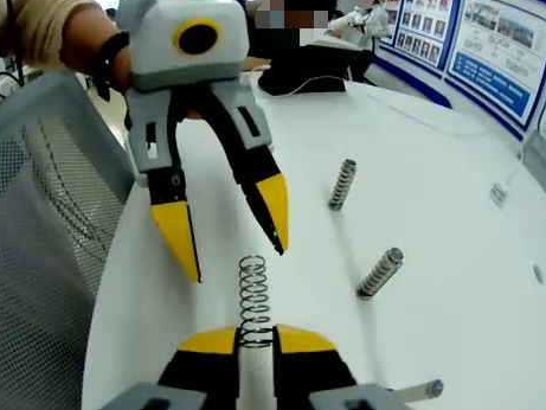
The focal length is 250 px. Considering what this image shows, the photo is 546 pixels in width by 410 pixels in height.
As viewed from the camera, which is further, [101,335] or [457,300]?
[457,300]

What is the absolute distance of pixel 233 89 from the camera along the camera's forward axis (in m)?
0.163

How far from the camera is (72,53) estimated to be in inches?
6.46

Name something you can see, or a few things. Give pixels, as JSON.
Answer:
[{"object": "spring", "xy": [254, 298]}]

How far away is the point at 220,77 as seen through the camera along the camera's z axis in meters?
0.156

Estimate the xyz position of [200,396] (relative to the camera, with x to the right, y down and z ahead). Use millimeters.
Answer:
(-18, 49, 48)

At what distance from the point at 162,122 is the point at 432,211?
319 millimetres

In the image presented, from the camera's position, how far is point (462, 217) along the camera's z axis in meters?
0.284

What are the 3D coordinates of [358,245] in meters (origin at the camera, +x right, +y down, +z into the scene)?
(0.082, 0.039, 0.228)

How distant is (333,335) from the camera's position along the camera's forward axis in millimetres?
164

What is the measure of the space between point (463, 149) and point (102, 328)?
0.719 m

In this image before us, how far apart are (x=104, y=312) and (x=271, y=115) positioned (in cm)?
37.6

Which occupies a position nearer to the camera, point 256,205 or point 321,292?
point 256,205

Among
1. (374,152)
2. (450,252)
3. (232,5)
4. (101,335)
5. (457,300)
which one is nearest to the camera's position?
(232,5)

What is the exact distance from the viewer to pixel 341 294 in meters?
0.190

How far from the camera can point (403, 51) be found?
2580 millimetres

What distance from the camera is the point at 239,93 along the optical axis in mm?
164

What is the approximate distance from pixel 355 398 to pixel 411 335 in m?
0.161
